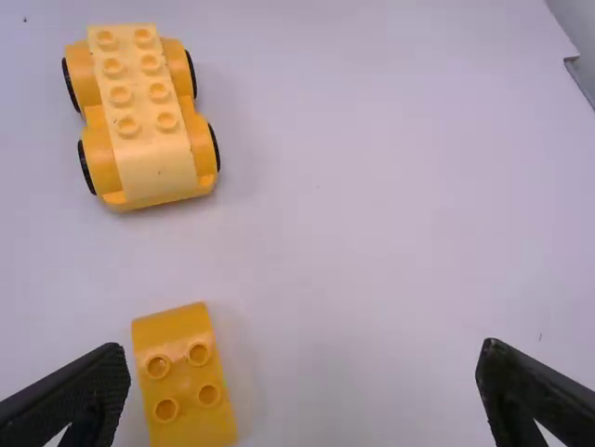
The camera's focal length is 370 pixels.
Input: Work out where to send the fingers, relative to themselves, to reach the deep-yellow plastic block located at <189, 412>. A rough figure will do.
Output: 0.04 m left, 0.05 m down, 0.02 m forward
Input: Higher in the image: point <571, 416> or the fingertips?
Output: the fingertips
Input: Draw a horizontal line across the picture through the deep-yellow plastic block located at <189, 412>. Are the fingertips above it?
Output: yes
